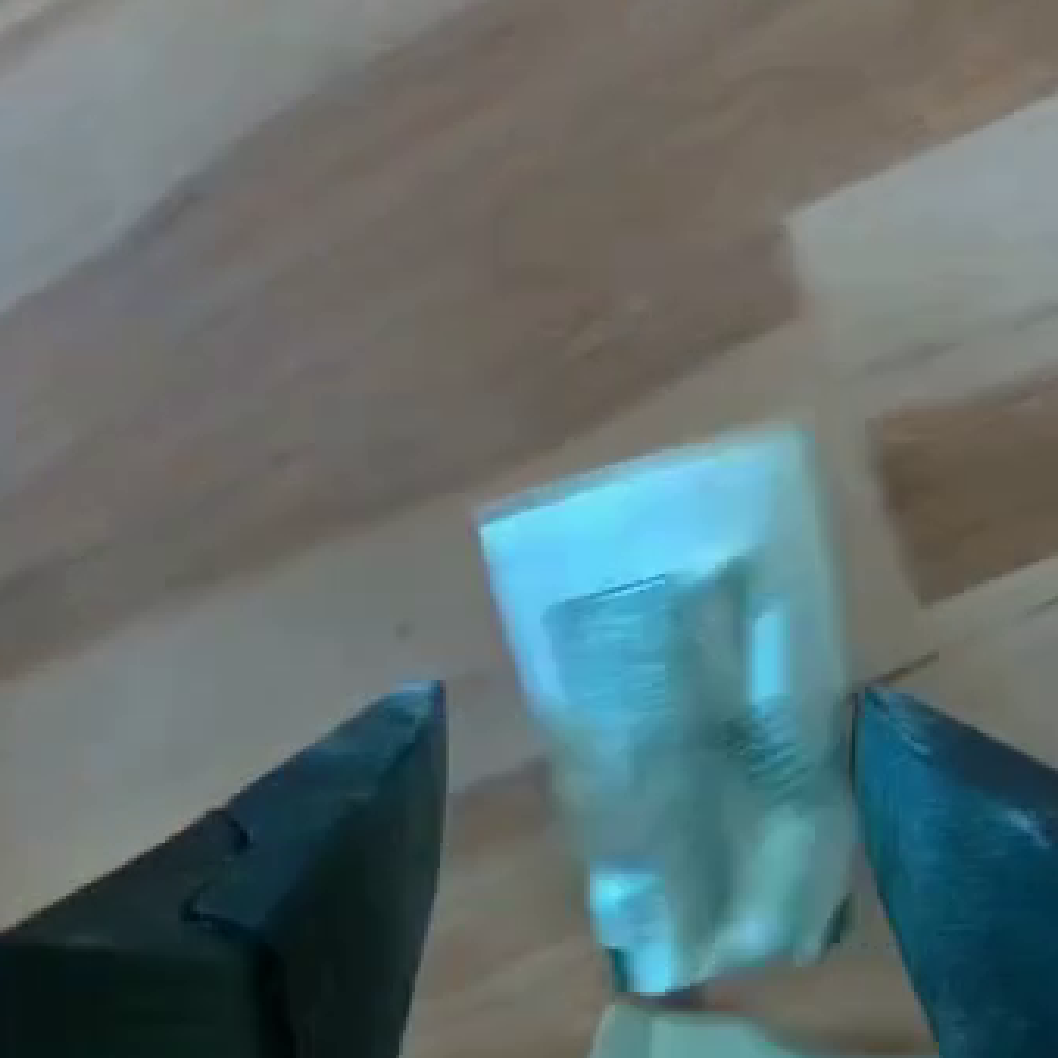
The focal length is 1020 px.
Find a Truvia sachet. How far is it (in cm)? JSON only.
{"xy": [660, 560], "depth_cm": 10.4}
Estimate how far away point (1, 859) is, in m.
0.119
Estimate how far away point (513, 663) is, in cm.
11.2
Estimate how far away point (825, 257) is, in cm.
10.2
